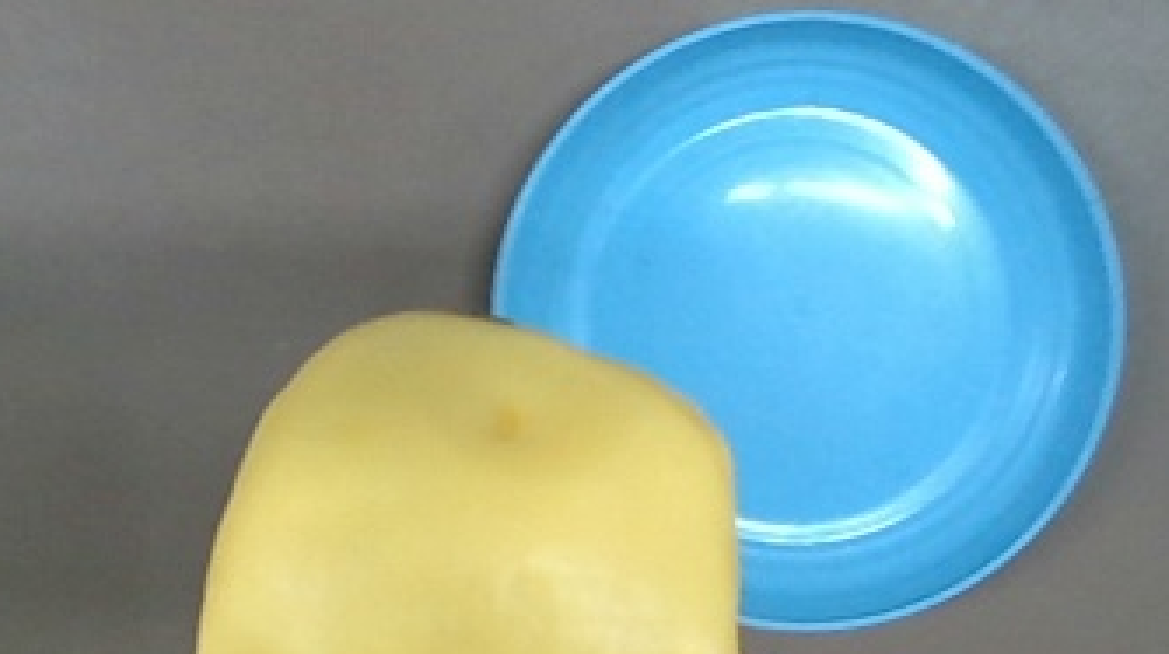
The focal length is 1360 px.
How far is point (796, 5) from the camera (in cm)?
44.5
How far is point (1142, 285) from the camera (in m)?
0.44
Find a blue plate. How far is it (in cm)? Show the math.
Position in the image: (824, 222)
Edges: (645, 57), (1030, 533)
Span in the image = √((1030 - 645)² + (533 - 57)²) = 612 px
Physical span ≈ 19.3 cm
Depth = focal length · physical span / span in the image = 1360 · 19.3 / 612 = 42.9 cm
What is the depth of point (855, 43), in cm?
42.7
